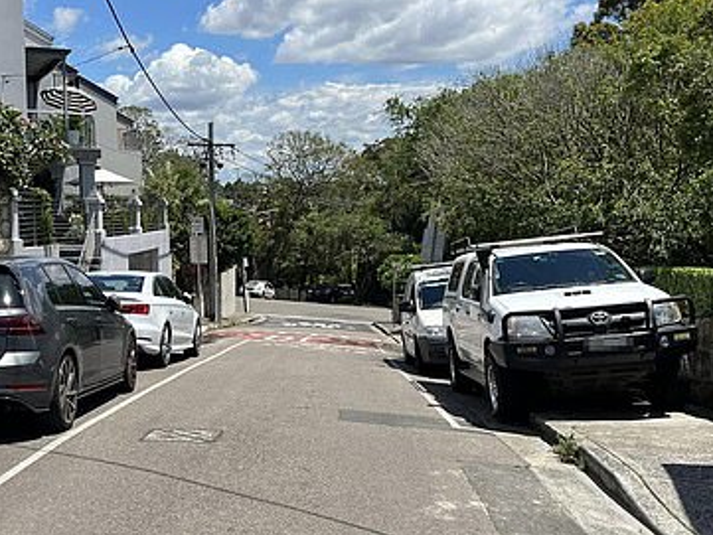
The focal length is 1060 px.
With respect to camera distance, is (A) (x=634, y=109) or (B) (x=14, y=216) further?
(A) (x=634, y=109)

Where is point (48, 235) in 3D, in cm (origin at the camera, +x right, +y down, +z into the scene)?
(-698, -72, 2354)

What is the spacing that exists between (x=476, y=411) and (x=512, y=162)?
53.9 ft

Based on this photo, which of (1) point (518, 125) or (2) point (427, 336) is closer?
(2) point (427, 336)

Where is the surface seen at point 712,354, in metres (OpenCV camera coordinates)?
(3.90, 0.97, 11.97)

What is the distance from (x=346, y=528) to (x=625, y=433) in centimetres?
441

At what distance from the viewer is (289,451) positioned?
9.18m

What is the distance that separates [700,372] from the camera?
40.3 feet

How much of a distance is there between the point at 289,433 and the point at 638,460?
10.8 ft

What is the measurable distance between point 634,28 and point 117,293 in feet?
56.7

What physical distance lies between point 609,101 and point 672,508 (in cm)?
1809

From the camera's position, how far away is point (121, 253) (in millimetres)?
27189

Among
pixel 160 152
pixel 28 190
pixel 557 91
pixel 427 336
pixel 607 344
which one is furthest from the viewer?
pixel 160 152

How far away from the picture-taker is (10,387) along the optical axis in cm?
892

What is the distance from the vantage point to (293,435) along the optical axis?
398 inches

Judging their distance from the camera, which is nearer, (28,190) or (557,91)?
(28,190)

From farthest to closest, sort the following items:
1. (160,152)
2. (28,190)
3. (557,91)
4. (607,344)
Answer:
(160,152) > (557,91) > (28,190) > (607,344)

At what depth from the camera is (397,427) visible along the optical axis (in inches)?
438

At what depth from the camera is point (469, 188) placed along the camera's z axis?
29276mm

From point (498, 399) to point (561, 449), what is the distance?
2.14m

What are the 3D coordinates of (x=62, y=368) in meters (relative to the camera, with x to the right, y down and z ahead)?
(-2.77, 0.95, 9.74)

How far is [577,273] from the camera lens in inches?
496

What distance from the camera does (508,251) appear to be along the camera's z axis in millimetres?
13190
